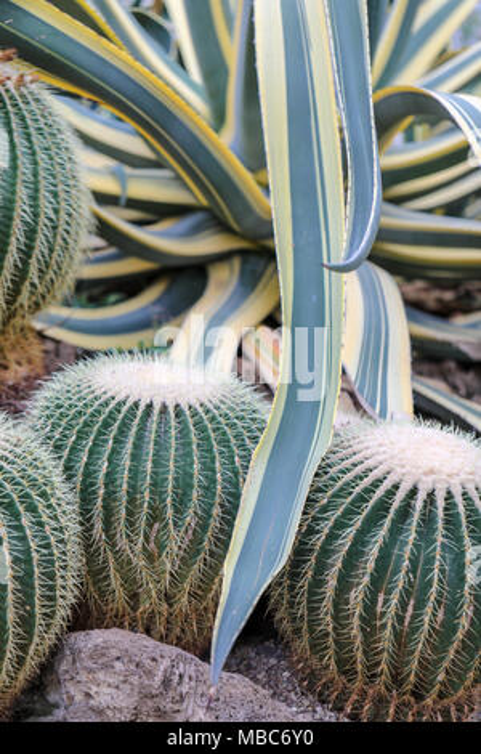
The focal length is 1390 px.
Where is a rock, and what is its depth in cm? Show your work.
Pixel: (140, 684)
Edge pixels: (44, 677), (300, 716)
Size in pixels = √((300 - 44)² + (716 - 677)²) = 259 px
Actual size ≈ 27.0 cm
Depth = focal length · actual size / size in pixels = 1390 · 27.0 / 259 = 144.9 cm
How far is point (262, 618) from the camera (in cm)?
170.3
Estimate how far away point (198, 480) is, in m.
1.56
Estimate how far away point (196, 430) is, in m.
1.58
